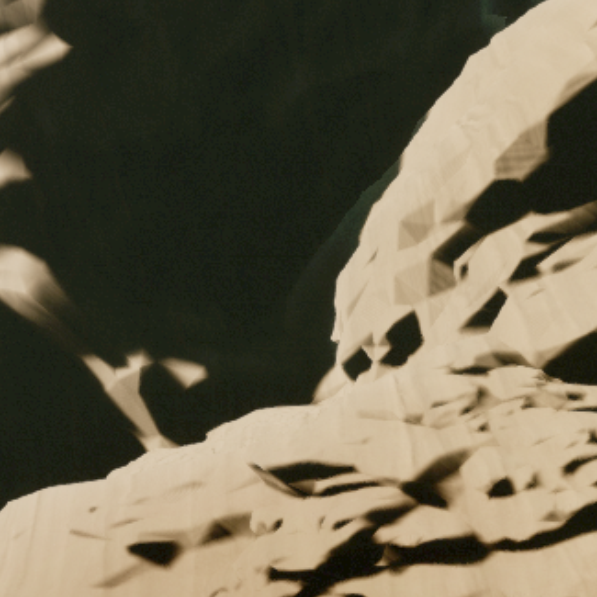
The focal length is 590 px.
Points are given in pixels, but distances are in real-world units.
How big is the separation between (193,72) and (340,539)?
23.5 metres

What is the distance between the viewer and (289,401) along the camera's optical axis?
22.1 m

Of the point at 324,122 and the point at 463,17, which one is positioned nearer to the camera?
the point at 324,122

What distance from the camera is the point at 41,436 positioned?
21879 mm

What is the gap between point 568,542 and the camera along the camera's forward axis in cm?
845

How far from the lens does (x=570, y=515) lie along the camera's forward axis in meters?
8.70

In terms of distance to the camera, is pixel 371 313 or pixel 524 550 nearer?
pixel 524 550

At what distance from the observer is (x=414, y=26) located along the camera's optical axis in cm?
3025

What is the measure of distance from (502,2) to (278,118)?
27.0 meters

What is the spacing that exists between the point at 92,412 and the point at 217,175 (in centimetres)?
1226

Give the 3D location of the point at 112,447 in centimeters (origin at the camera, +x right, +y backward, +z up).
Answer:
(-623, -2083, -522)

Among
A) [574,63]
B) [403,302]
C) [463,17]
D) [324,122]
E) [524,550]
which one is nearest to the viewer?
[524,550]

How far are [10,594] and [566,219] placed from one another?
15.4m

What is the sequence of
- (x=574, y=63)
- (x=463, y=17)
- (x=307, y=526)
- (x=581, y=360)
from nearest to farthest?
(x=307, y=526) → (x=581, y=360) → (x=574, y=63) → (x=463, y=17)

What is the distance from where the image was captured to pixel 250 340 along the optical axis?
25.2 meters

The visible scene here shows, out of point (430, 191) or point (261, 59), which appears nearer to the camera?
point (430, 191)

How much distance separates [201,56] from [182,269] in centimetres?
904

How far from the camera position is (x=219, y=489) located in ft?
40.6

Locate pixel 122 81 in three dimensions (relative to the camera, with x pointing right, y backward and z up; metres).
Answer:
(-6.87, -27.00, 8.54)

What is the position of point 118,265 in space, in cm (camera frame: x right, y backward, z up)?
(-736, -2681, 116)

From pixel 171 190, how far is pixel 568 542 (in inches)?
895

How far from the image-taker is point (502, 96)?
15810mm

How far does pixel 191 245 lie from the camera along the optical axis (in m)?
27.5
